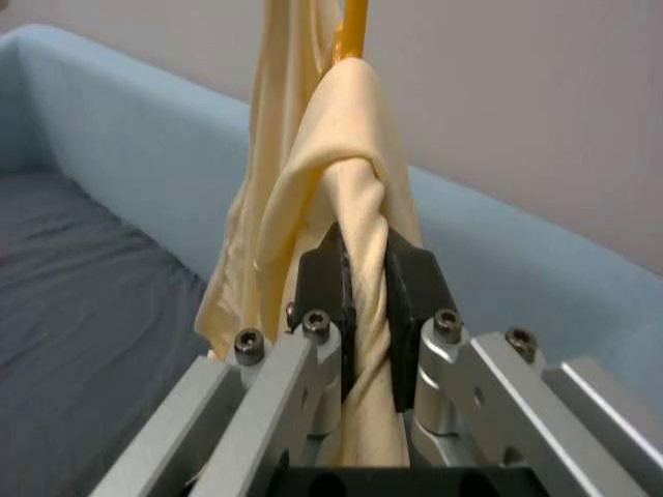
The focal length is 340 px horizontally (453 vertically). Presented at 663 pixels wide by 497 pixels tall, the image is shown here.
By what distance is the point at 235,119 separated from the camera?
0.784 metres

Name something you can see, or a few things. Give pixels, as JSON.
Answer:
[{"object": "hanger", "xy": [353, 27]}]

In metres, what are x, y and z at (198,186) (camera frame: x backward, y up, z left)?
(-0.893, 0.122, 0.342)

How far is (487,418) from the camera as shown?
0.074 m

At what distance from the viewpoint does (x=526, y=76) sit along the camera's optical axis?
54.7 centimetres

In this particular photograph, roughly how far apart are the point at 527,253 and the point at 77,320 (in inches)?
36.82

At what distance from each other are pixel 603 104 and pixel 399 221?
563mm

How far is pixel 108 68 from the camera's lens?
961 mm

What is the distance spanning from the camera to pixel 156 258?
101.1cm

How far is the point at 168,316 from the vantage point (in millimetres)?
836

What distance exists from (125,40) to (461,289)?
3.476ft

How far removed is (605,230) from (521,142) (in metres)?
0.176

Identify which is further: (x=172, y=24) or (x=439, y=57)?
(x=172, y=24)

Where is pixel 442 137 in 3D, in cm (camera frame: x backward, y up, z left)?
(-64.3, 15.9, -21.7)

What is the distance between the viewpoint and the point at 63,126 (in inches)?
46.33

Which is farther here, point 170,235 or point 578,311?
point 170,235

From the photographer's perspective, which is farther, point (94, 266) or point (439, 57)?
point (94, 266)

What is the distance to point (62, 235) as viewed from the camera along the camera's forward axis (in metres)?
0.993
